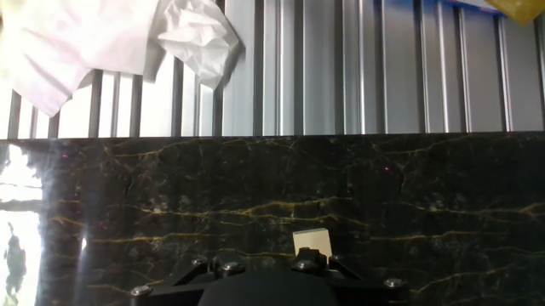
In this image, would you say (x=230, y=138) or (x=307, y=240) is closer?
(x=307, y=240)

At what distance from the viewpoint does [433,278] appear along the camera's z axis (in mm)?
352

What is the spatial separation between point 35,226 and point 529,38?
1.678 ft

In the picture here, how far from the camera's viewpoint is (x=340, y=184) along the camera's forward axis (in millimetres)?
365

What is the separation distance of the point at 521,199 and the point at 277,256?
23.4 centimetres

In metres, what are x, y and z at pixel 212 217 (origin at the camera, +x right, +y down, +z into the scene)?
(-0.059, 0.064, 0.362)

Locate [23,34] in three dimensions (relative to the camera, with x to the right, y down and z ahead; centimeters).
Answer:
(-24.6, -11.3, 37.7)

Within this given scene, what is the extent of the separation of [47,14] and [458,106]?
1.364ft

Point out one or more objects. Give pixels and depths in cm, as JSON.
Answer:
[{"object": "table", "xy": [170, 195], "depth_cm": 36.5}, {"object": "block", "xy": [311, 240], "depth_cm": 33.3}]

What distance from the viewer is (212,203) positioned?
36.4 centimetres

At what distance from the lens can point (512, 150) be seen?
36.7cm

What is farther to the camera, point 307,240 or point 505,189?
point 505,189

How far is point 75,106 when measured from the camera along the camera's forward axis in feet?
1.246

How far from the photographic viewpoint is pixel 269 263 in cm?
35.6

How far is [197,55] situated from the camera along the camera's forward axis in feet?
1.238

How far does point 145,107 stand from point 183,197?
97 millimetres

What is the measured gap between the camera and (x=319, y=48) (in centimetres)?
38.5

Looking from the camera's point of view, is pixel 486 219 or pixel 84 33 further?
pixel 84 33
